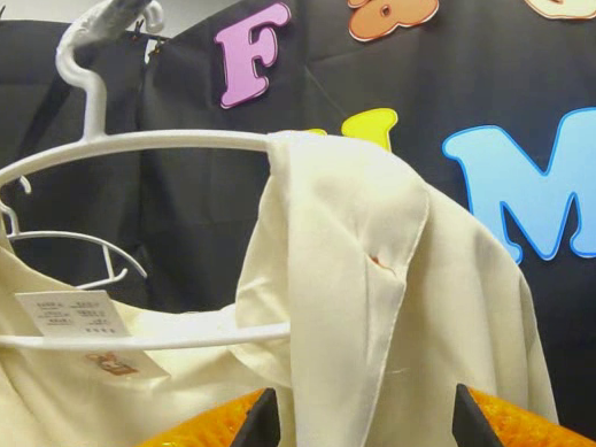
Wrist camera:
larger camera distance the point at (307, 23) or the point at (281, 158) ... point at (307, 23)
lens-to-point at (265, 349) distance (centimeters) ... 16.2
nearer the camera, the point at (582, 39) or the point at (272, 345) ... point at (272, 345)
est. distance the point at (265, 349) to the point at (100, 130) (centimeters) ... 13.9
